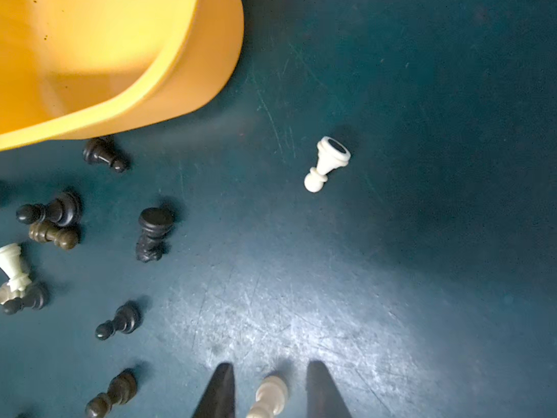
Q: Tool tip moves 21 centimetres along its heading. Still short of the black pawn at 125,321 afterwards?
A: No
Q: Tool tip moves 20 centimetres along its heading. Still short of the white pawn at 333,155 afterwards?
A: No
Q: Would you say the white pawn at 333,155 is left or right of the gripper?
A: Right
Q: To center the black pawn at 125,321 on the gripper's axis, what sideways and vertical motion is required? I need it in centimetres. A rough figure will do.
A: Left: 8 centimetres, down: 7 centimetres
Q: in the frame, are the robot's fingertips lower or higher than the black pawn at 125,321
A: Lower
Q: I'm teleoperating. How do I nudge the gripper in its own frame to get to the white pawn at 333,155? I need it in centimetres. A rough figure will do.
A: Right: 3 centimetres, up: 3 centimetres, forward: 8 centimetres
